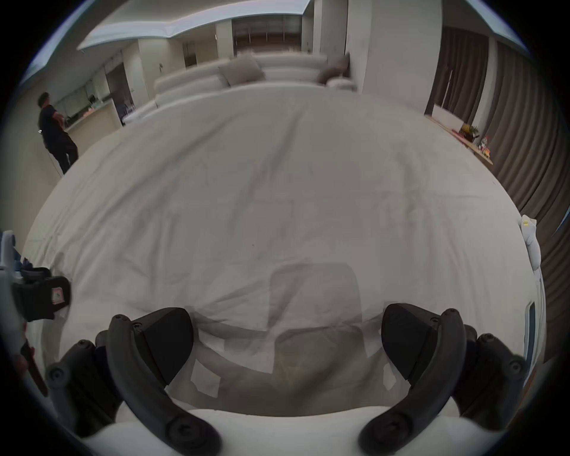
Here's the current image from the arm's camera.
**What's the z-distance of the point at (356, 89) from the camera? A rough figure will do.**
~114 cm

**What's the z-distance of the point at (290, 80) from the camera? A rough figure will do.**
~145 cm

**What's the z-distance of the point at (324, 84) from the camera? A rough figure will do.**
~135 cm

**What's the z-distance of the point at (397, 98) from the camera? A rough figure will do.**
~106 cm

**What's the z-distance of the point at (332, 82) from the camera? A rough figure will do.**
~119 cm

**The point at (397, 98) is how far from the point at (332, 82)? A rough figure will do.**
~67 cm

